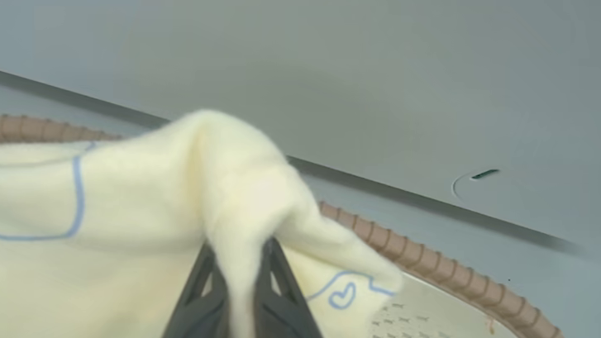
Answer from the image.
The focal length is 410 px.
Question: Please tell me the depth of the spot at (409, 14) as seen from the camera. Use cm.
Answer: Roughly 13.3 cm.

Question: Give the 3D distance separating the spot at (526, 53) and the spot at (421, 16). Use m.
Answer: ~0.037 m

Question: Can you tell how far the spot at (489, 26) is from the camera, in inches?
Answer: Somewhere near 5.2 in.

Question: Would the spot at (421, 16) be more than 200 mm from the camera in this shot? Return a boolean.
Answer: False

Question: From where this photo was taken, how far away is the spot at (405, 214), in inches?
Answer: Maybe 12.6 in.

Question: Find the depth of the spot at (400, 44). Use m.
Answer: 0.147 m or so.

